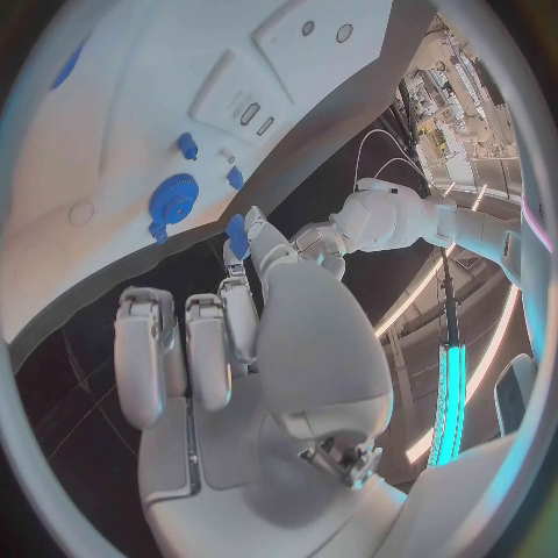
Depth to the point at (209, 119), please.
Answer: About 0.098m from the camera.
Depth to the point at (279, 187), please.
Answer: About 0.462m from the camera.
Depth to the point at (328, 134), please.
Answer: About 0.307m from the camera.
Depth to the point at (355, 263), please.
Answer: About 0.993m from the camera.
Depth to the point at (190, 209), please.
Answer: About 0.166m from the camera.
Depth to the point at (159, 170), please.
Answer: About 0.107m from the camera.
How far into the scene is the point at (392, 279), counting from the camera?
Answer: I'd say 1.068m.
